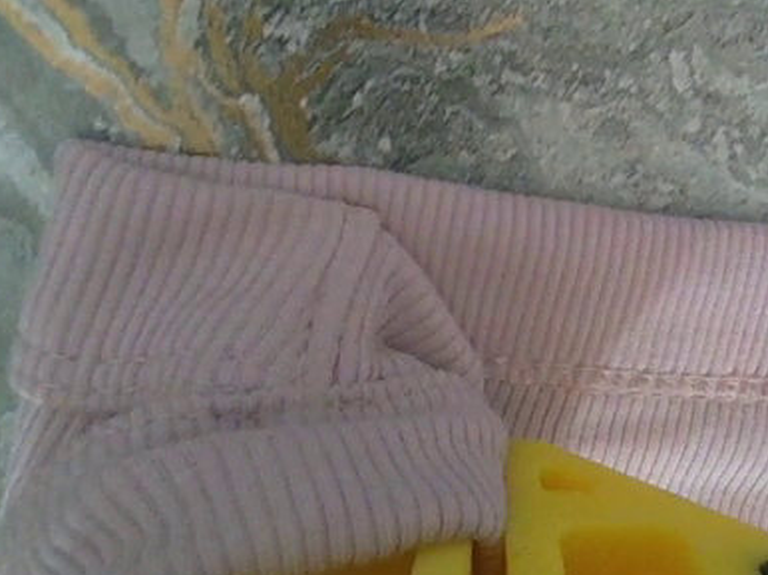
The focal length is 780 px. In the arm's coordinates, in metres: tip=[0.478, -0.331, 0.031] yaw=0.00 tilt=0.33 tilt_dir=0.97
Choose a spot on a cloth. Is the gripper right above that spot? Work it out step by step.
Cloth: pixel (279, 367)
Where the gripper would land: (478, 456)
Offset right in the image ≈ -0.023 m
Offset up in the image ≈ 0.021 m
Image right, in the arm's axes = (cos(yaw), sin(yaw)) = (cos(0.00), sin(0.00)) = (1.000, 0.000)
Image up, in the arm's axes = (-sin(yaw), cos(yaw)) = (0.000, 1.000)
Move = offset right × image right + offset up × image up = -0.023 × (1.000, 0.000) + 0.021 × (0.000, 1.000) = (-0.023, 0.021) m
New position = tip + move = (0.478, -0.331) + (-0.023, 0.021) = (0.455, -0.310) m
Distance to move = √((-0.023)² + 0.021²) = 0.031 m
Lined up (within 0.02 m)? 0.031 ≥ 0.02, so no
